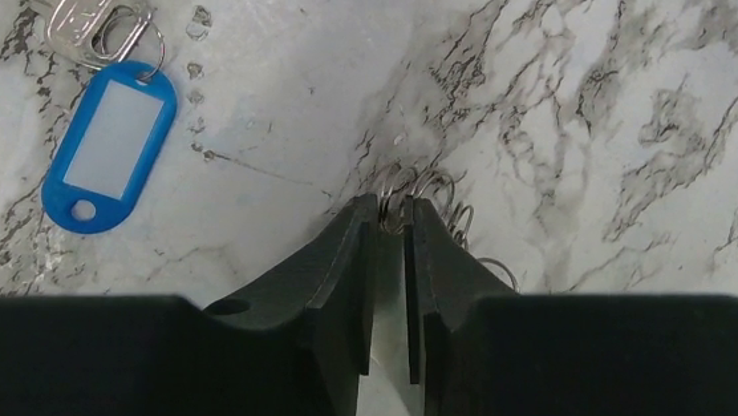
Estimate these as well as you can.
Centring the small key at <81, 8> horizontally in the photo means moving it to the right.
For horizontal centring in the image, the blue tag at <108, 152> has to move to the right.
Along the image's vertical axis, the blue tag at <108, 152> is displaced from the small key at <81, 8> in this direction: down.
